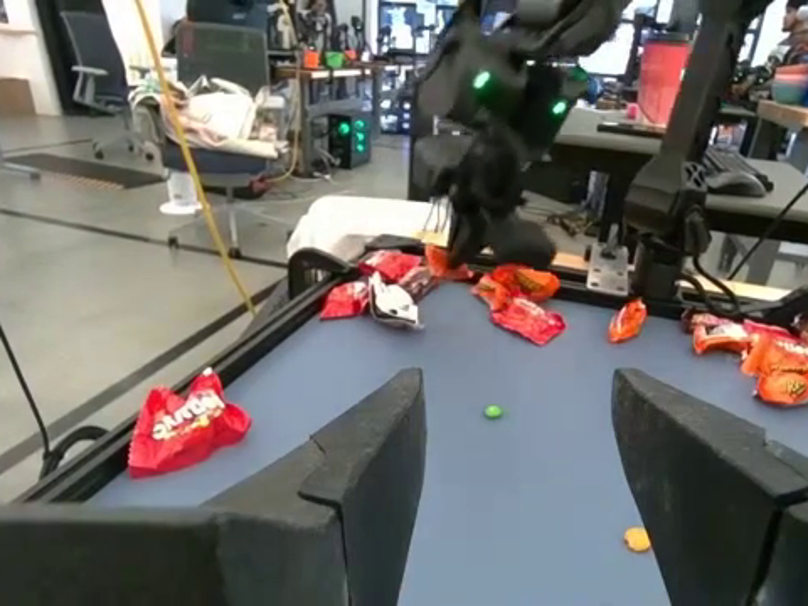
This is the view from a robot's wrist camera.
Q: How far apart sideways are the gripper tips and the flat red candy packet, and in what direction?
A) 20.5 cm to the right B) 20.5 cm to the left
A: B
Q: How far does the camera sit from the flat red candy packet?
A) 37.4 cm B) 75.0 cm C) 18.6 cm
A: A
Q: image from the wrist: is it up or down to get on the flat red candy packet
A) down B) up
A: A
